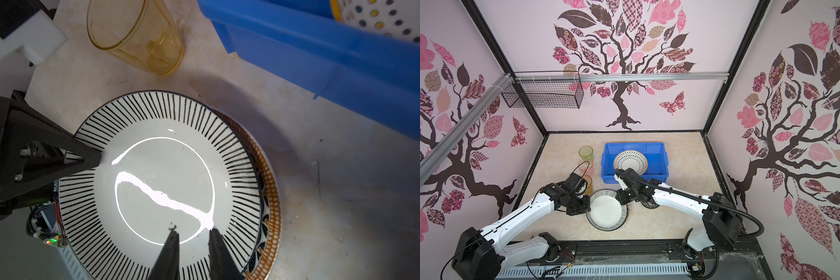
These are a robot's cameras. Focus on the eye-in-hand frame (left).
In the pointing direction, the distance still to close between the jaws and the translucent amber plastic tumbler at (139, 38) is 128 millimeters.
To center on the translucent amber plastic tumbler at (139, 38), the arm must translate left.
